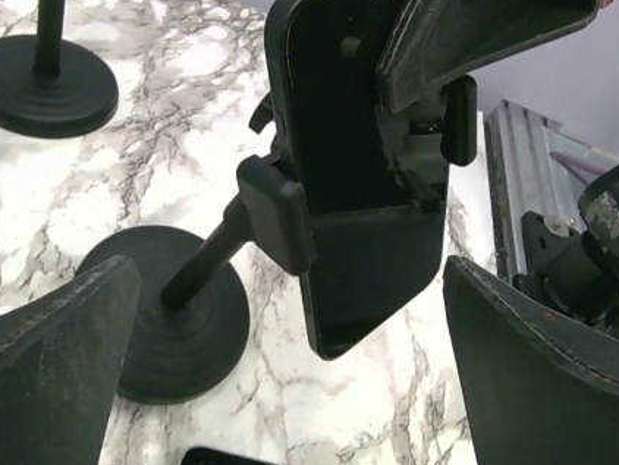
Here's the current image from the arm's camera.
Which would the camera see as farther away: the spot at pixel <242, 327> or the spot at pixel <248, 112>? Return JSON. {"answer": "spot at pixel <248, 112>"}
When you look at this photo, can you tell me which of the two, the spot at pixel <182, 415> or the spot at pixel <253, 214>, is positioned farther away from the camera that took it? Return JSON. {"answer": "spot at pixel <182, 415>"}
The spot at pixel <590, 148> — depth? Answer in m. No need to be exact. Return JSON. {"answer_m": 0.76}
